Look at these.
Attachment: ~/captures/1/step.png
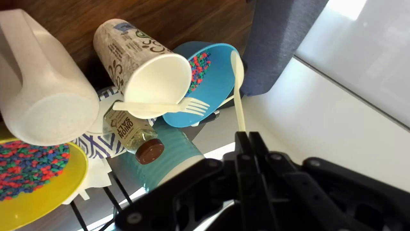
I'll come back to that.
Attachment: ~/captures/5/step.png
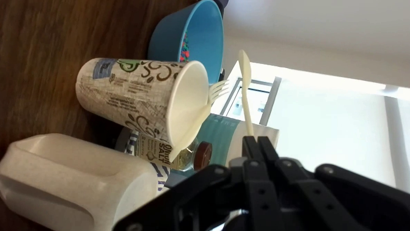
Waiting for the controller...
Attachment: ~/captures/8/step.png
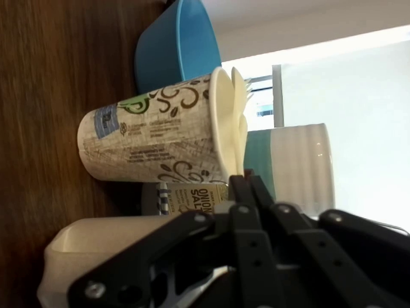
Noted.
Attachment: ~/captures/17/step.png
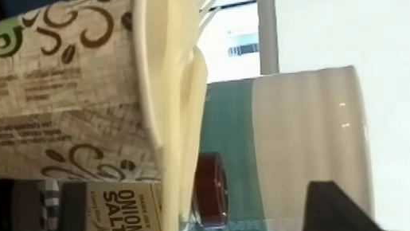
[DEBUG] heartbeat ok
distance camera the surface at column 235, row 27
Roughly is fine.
160 cm
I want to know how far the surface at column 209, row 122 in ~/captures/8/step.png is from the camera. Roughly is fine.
20 cm
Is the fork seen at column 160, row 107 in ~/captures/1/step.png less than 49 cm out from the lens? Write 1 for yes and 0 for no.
1
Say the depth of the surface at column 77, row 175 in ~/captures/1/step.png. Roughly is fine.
37 cm
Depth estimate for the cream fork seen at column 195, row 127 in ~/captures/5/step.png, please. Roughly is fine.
28 cm
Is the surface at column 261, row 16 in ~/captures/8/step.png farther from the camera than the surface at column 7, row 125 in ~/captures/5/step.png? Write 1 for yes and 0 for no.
1
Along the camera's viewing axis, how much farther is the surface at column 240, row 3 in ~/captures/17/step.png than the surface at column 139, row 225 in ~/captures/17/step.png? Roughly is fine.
128 cm
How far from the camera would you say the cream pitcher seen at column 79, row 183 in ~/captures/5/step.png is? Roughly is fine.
18 cm
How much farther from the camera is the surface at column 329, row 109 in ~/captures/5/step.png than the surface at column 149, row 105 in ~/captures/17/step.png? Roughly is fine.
120 cm
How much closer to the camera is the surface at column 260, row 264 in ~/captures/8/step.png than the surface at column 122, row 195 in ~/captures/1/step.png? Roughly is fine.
54 cm
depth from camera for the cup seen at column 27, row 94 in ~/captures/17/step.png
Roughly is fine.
21 cm
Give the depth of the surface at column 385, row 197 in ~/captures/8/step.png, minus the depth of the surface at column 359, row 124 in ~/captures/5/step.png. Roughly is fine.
-17 cm
